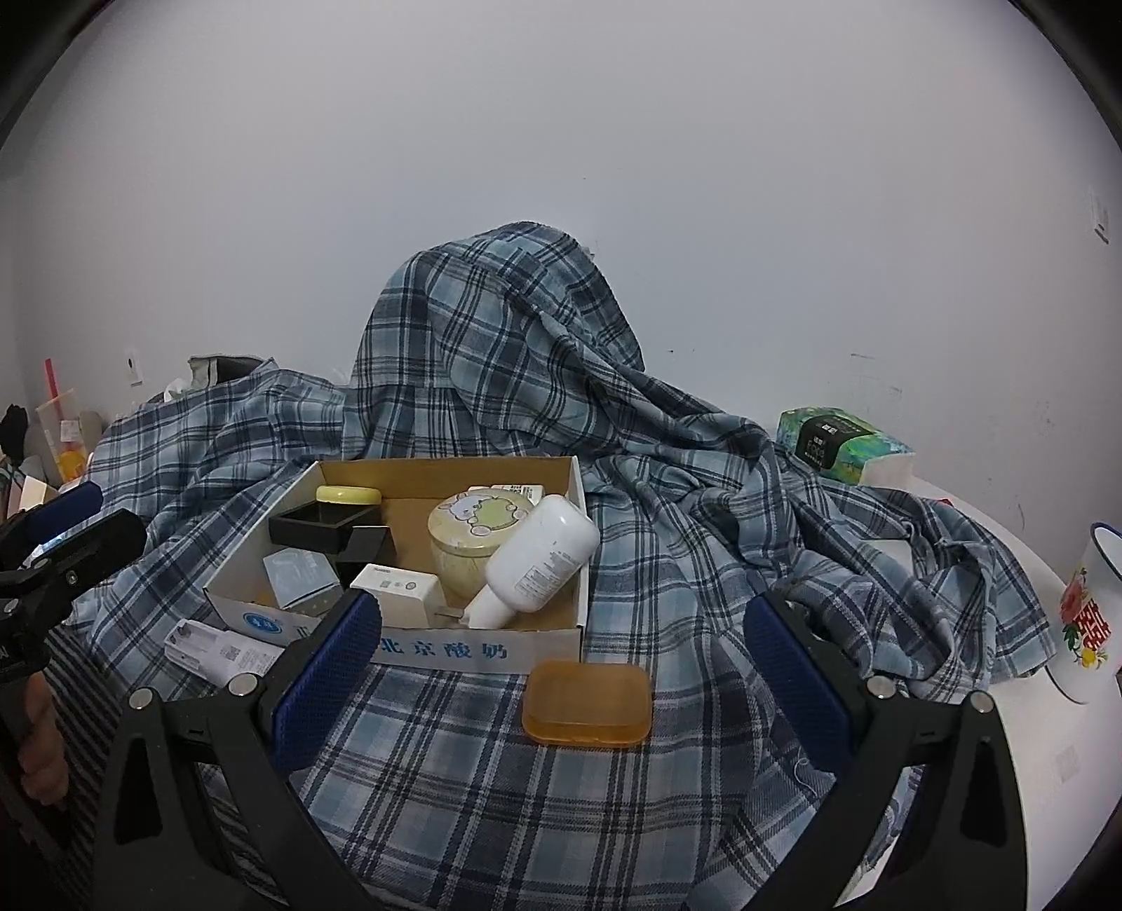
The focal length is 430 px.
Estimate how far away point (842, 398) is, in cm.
46.1
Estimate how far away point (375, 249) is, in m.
0.459
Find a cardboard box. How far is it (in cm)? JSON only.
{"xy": [411, 485], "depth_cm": 35.7}
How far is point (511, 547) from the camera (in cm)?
21.8
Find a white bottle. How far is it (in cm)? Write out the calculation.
Pixel: (555, 539)
Edges: (501, 546), (552, 596)
Apparent span = √((552 − 501)² + (596 − 546)²) = 71 px
True span ≈ 3.7 cm
Depth = focal length × true span / apparent span = 430 × 3.7 / 71 = 22.4 cm
